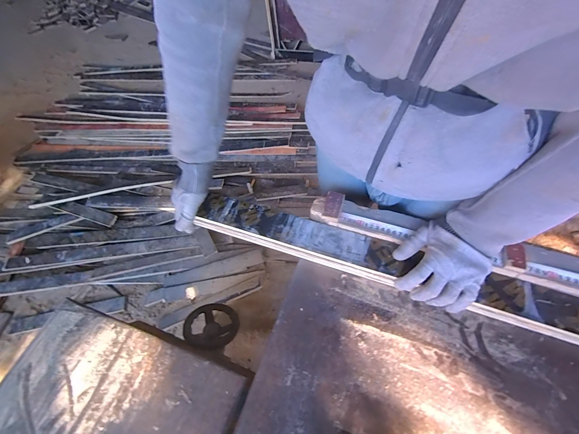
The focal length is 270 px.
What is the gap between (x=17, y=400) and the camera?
1.405ft

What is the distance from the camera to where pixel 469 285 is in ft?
1.329

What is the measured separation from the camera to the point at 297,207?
1.438 m

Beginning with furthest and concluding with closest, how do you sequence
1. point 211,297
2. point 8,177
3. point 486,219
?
point 8,177 > point 211,297 > point 486,219

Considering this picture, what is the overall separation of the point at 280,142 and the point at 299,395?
1459 mm

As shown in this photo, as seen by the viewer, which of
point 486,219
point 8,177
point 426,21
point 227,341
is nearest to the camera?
point 426,21

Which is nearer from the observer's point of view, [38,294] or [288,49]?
[38,294]

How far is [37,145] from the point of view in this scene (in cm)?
192.5

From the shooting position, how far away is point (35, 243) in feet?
4.553

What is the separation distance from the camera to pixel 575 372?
1.322 feet

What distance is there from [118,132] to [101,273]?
1.132 meters

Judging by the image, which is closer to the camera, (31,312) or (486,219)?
(486,219)

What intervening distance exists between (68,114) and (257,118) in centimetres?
149.0

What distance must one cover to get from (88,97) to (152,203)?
5.059ft

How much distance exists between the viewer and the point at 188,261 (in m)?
1.266

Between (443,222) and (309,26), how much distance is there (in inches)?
14.36

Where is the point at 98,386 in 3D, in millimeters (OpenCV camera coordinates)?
(-303, 269, 429)

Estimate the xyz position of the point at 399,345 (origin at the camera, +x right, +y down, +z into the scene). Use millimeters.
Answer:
(175, 204, 430)

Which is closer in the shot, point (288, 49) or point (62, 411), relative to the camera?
point (62, 411)

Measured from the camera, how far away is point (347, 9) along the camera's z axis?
7.17 inches

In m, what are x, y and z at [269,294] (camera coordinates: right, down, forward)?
(-0.087, 0.329, 1.152)

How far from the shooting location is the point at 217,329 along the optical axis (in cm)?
61.7

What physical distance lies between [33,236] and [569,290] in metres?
2.022
